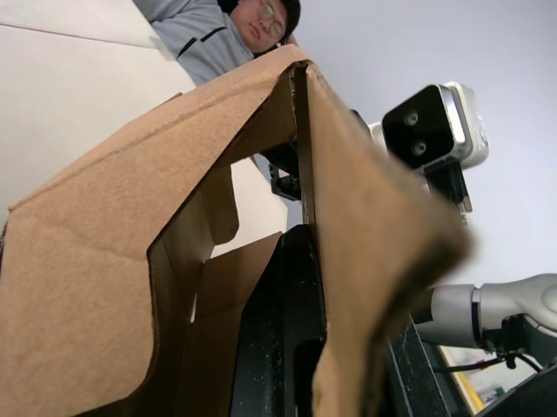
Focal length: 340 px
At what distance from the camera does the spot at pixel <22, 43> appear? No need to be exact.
28 cm
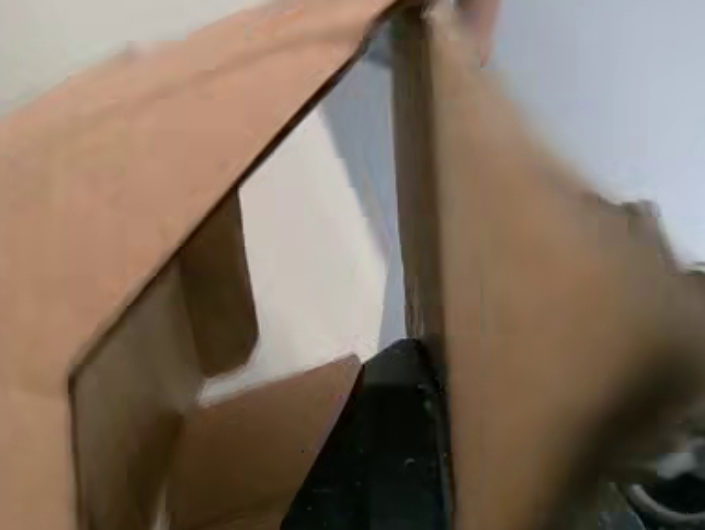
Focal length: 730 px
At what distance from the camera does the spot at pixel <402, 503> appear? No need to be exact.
7 cm
